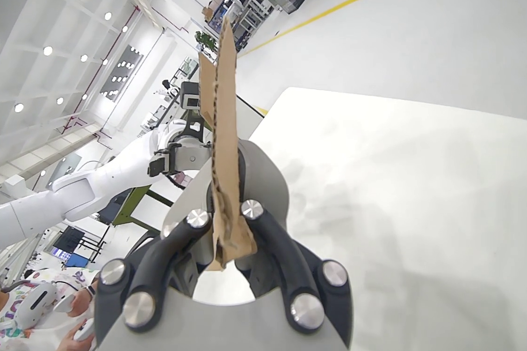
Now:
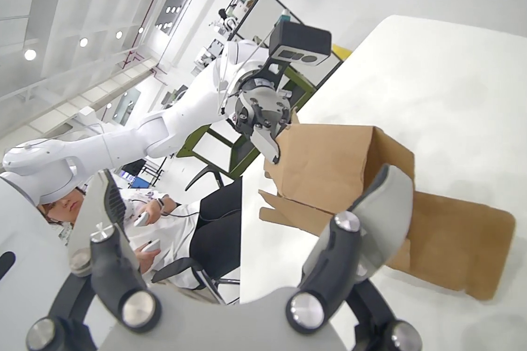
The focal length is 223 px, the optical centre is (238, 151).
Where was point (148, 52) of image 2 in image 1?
[91, 117]
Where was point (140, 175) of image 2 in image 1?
[77, 251]
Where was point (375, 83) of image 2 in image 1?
[281, 140]
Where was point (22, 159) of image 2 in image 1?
out of view
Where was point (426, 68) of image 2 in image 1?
[313, 125]
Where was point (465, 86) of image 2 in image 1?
[339, 137]
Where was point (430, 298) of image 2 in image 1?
hidden
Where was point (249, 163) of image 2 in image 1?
hidden
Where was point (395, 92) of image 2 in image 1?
[294, 146]
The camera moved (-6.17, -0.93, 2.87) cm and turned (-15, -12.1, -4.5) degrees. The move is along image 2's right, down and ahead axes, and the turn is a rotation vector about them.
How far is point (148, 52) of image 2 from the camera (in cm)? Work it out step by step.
Same point in image 1: (91, 117)
Lens distortion: small
Corrected for the turn = (91, 117) rotated by (15, 12.1, 4.5) degrees = (148, 51)
Shift in y = 51 - 52 = -1 px, too small to triangulate
Depth by eye ~ 618.0 cm
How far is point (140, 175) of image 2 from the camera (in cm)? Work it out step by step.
Same point in image 1: (77, 251)
Lens distortion: too large to triangulate
Depth by eye ~ 486.6 cm
